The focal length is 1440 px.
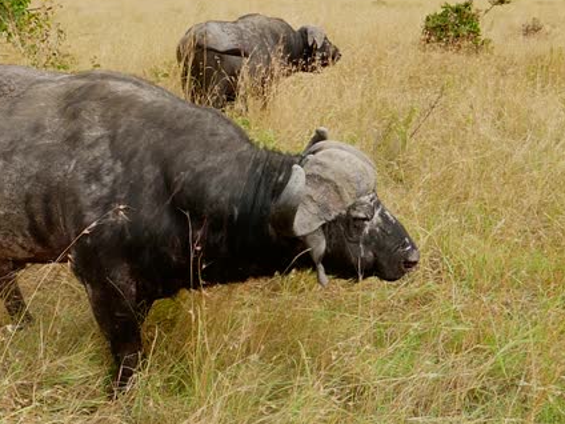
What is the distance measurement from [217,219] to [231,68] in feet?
33.7

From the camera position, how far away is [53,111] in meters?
7.00

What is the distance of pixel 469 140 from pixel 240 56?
4.56 meters

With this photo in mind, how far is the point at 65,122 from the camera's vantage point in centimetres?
685

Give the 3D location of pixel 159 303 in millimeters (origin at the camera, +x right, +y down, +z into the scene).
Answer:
(-696, 516, 8125)

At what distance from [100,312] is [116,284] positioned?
0.28 meters

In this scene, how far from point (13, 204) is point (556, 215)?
507cm

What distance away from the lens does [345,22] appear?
97.3ft

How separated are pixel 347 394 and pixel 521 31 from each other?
954 inches

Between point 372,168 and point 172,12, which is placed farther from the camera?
point 172,12

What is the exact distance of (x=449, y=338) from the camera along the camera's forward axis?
7660 mm

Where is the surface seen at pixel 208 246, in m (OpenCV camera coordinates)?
(-0.34, 0.16, 6.63)

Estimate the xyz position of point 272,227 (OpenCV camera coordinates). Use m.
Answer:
(-0.04, 0.07, 6.46)

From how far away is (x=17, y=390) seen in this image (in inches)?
270

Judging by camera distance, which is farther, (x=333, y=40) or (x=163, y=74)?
(x=333, y=40)

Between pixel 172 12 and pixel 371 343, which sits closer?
pixel 371 343

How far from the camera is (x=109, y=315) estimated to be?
6726 mm

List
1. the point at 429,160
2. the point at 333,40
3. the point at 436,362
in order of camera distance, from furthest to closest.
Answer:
the point at 333,40
the point at 429,160
the point at 436,362

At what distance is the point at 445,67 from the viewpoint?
20.4 meters

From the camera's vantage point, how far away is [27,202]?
22.5 feet

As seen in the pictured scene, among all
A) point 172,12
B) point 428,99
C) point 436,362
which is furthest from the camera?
point 172,12

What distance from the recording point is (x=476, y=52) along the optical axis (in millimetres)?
23698

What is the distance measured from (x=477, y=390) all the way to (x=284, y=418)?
1.26m
